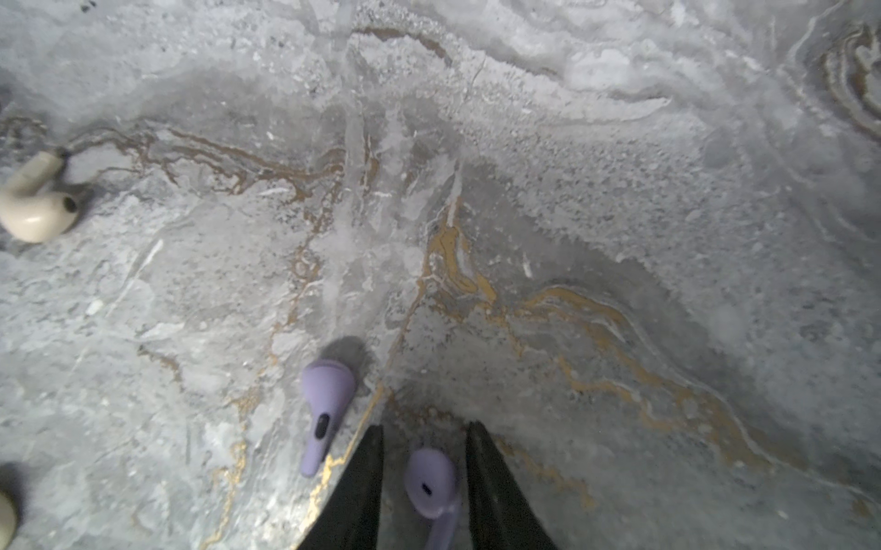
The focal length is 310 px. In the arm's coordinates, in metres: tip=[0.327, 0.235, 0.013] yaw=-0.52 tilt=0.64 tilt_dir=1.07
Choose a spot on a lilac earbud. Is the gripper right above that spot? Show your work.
Lilac earbud: at (429, 476)
Where the gripper would land: (429, 440)
Error right in the image ≈ 0.001 m
Error up in the image ≈ -0.009 m
Image right, in the arm's axes = (cos(yaw), sin(yaw)) = (cos(-0.52), sin(-0.52)) = (0.868, -0.497)
Image up, in the arm's axes = (-sin(yaw), cos(yaw)) = (0.497, 0.868)
Move = error right × image right + error up × image up = 0.001 × (0.868, -0.497) + (-0.009) × (0.497, 0.868) = (-0.004, -0.008) m
New position = tip + move = (0.327, 0.235) + (-0.004, -0.008) = (0.323, 0.227) m
Distance to move = √((-0.004)² + (-0.008)²) = 0.009 m
Lined up (within 0.02 m)? 0.009 < 0.02, so yes
